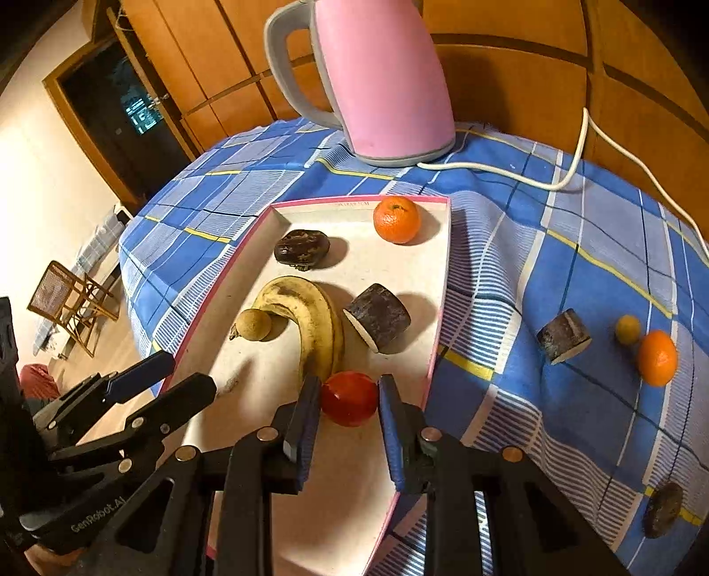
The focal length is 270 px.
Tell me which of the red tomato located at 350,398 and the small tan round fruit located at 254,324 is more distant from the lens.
The small tan round fruit
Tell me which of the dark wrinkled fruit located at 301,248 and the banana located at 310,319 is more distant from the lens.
The dark wrinkled fruit
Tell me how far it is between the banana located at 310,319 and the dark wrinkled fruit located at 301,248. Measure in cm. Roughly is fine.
7 cm
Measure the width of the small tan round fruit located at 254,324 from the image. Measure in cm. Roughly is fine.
3 cm
